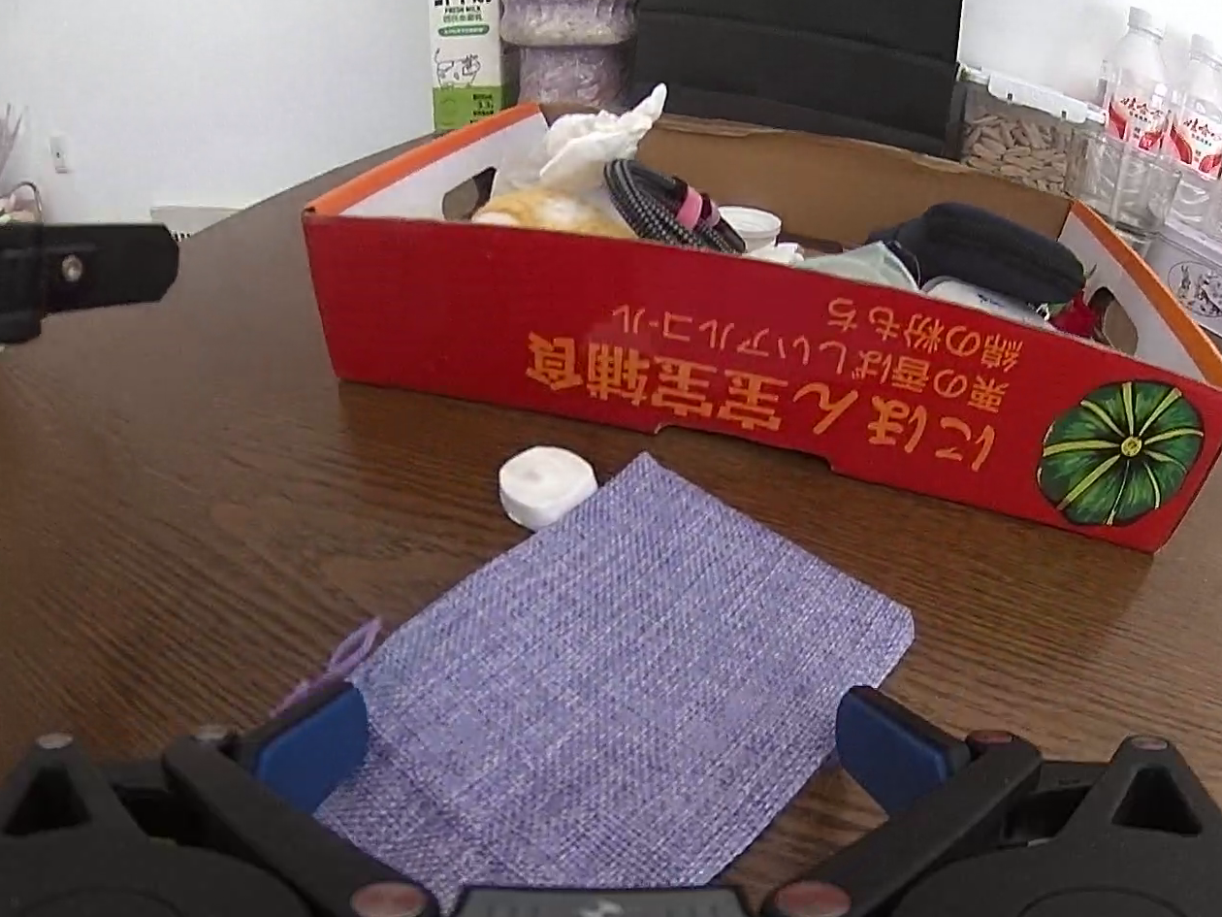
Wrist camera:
Query: Measuring sideways from the dark blue zip case at pixel (986, 256), which edge of the frame, left or right, could a ruler reach only in the longest distance?
Result: left
Query: Going by the picture, should the dark blue zip case at pixel (986, 256) be shifted left or right to make it less off-centre?
Result: left
